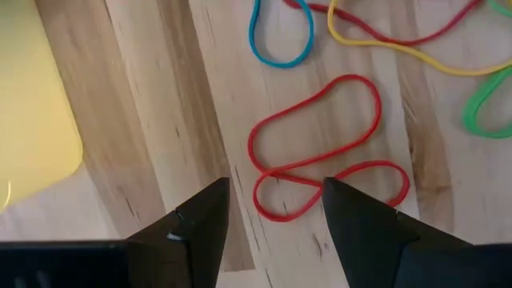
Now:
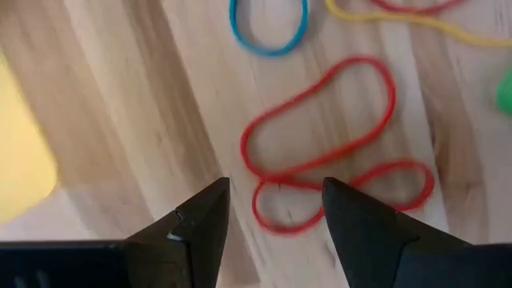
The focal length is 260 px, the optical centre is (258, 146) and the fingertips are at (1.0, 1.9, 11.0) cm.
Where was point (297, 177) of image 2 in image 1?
[294, 173]
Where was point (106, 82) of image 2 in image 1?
[137, 79]
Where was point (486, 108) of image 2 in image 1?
[455, 127]
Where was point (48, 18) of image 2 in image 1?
[91, 16]
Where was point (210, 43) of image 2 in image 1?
[230, 51]
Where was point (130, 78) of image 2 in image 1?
[158, 77]
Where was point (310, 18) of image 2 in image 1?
[315, 40]
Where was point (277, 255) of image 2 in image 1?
[271, 241]
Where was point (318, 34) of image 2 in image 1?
[320, 53]
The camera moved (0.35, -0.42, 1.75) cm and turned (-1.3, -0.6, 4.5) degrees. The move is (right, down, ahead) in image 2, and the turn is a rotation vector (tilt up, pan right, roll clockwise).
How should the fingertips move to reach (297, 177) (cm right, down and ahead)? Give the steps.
In image 1: (294, 173)
Lens distortion: small
Without the rotation = (294, 173) rotated by (1.3, 0.6, -4.5) degrees = (298, 164)
Parallax in y = 164 - 177 = -13 px
Pixels from centre = 164 - 146 = 18 px
Depth = (focal length * move down - pixels from centre * move ahead) / parallax = (260 * (-0.42) - 18 * 1.75) / (-13) = (-109.2 - 31.5) / (-13) = -140.7 / (-13) = 10.8 cm
Right of the camera = (x - centre x) * depth / focal length = (297 - 258) * 10.8 / 260 = 1.6 cm
Down from the camera = (y - centre y) * depth / focal length = (177 - 146) * 10.8 / 260 = 1.3 cm
Offset = (right, down, depth) - fingertips = (1.6, 1.3, 10.8) - (1.0, 1.9, 11.0) = (0.6, -0.6, -0.2) cm
Would the fingertips close on that exact spot? yes
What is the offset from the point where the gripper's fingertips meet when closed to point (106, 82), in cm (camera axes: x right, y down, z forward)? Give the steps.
In image 1: (137, 79)
Lens distortion: small
Without the rotation = (137, 79) rotated by (1.3, 0.6, -4.5) degrees = (135, 83)
Parallax in x = 135 - 106 = 29 px
Pixels from centre = 135 - 258 = -123 px
Depth = (focal length * move right - pixels from centre * move ahead) / parallax = (260 * 0.35 - (-123) * 1.75) / 29 = (91 - (-215.25)) / 29 = 306.25 / 29 = 10.6 cm
Right of the camera = (x - centre x) * depth / focal length = (106 - 258) * 10.6 / 260 = -6.2 cm
Down from the camera = (y - centre y) * depth / focal length = (82 - 146) * 10.6 / 260 = -2.6 cm
Offset = (right, down, depth) - fingertips = (-6.2, -2.6, 10.6) - (1.0, 1.9, 11.0) = (-7.2, -4.5, -0.4) cm
Would the fingertips close on that exact spot? no
